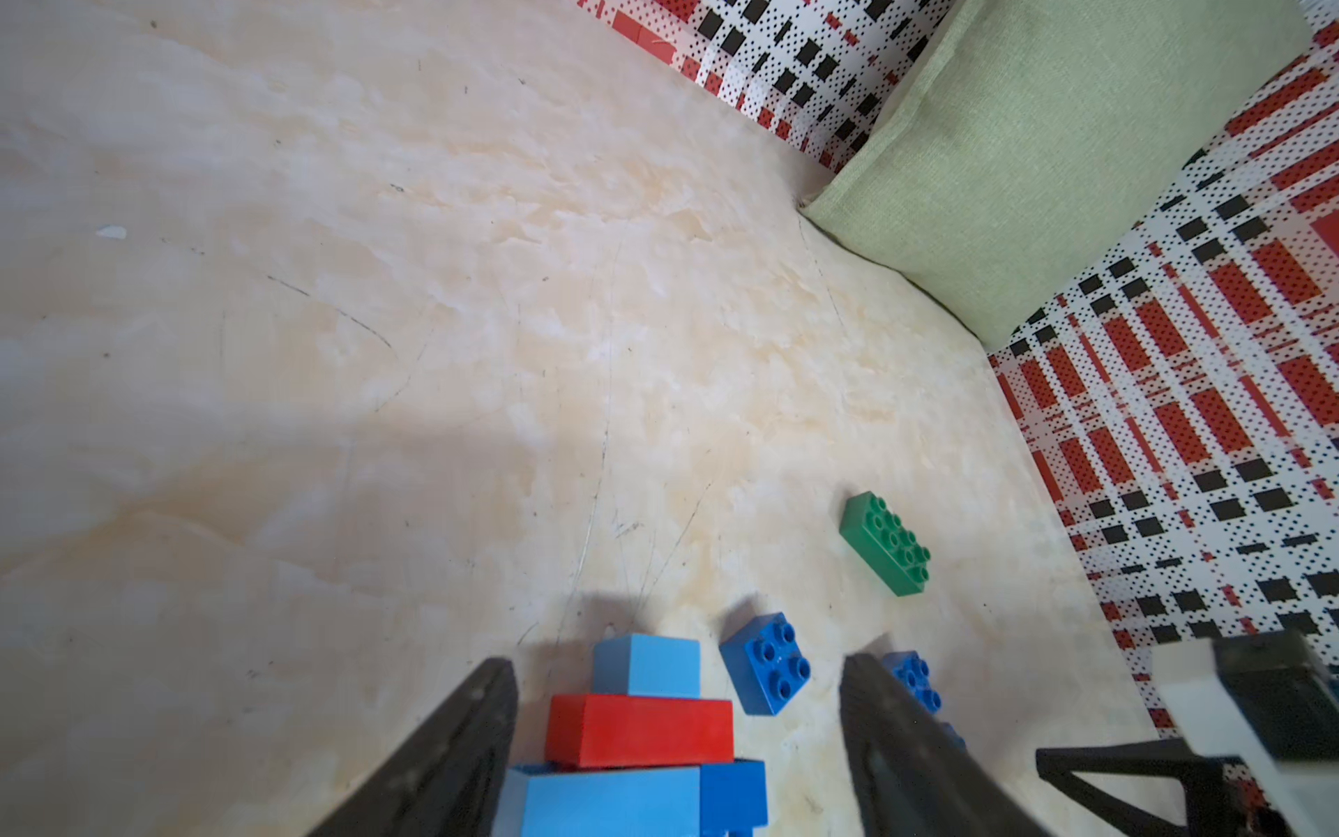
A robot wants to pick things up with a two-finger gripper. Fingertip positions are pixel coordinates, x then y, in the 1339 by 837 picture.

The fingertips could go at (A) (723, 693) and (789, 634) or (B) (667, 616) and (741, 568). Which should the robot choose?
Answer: A

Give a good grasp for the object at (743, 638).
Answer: [[729, 580], [801, 737]]

